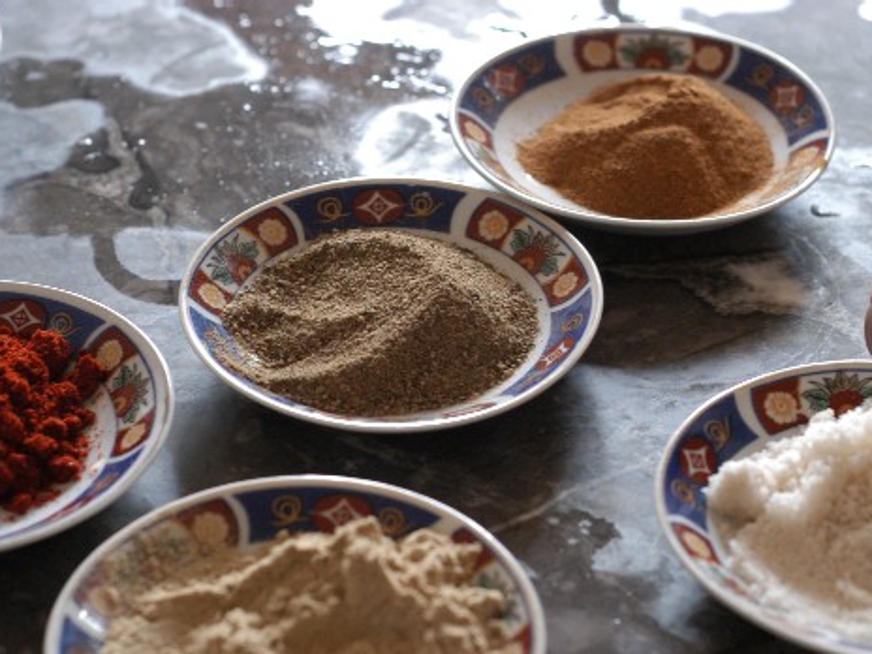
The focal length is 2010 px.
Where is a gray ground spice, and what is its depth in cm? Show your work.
Pixel: (380, 324)
Edges: (226, 327), (534, 324)
Apparent size = √((534 − 226)² + (327 − 324)²) = 308 px
Physical size ≈ 8.9 cm
Depth = focal length × physical size / apparent size = 2010 × 8.9 / 308 = 58.1 cm
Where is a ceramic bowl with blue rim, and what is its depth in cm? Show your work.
Pixel: (425, 217)
Edges: (185, 273), (602, 292)
Apparent size = √((602 − 185)² + (292 − 273)²) = 417 px
Physical size ≈ 12.7 cm
Depth = focal length × physical size / apparent size = 2010 × 12.7 / 417 = 61.2 cm
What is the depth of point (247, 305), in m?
0.594
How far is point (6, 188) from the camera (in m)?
0.675
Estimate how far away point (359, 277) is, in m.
0.599
